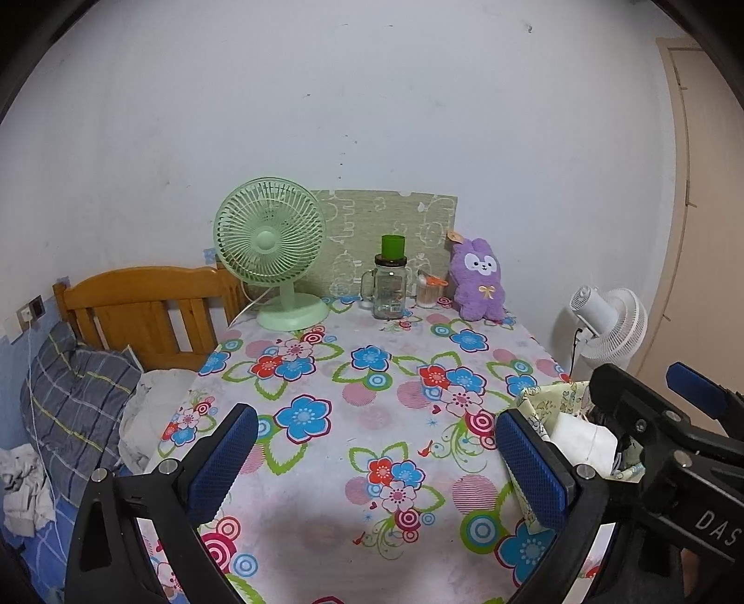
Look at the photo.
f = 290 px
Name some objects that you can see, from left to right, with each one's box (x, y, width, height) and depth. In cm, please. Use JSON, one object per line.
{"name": "green desk fan", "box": [213, 178, 116, 153], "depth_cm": 46.0}
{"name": "green patterned board", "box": [297, 190, 160, 107], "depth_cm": 69.4}
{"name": "small glass jar", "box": [360, 254, 47, 66], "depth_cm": 64.0}
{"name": "small glass jar", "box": [416, 270, 32, 38], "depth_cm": 69.7}
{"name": "purple plush toy", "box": [449, 238, 56, 83], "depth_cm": 66.5}
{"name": "floral fabric storage basket", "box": [507, 381, 81, 153], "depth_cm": 31.2}
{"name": "white tissue roll", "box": [550, 413, 68, 66], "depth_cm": 23.9}
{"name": "white electric fan", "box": [569, 286, 78, 82], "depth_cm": 65.7}

